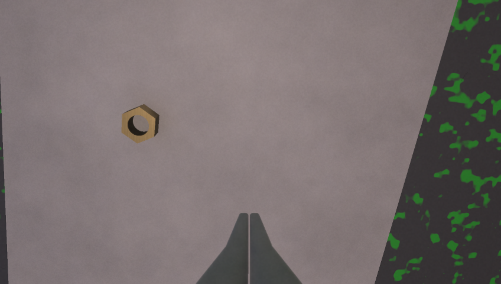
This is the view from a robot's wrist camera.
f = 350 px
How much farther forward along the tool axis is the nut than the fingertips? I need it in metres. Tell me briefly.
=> 0.063 m forward.
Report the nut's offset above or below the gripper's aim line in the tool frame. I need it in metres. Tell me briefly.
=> Go 0.026 m up.
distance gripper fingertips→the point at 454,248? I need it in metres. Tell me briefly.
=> My estimate: 0.169 m.
